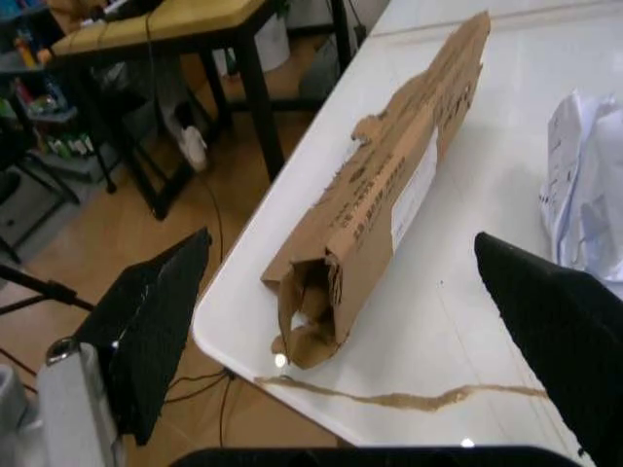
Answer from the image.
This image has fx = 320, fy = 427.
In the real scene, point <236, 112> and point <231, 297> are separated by eighty-four inches, point to point.
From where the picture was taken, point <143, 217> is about seventy inches away.
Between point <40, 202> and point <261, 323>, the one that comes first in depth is point <261, 323>.
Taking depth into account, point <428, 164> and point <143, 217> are seventy-three inches apart.
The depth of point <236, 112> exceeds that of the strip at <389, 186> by eighty-one inches.
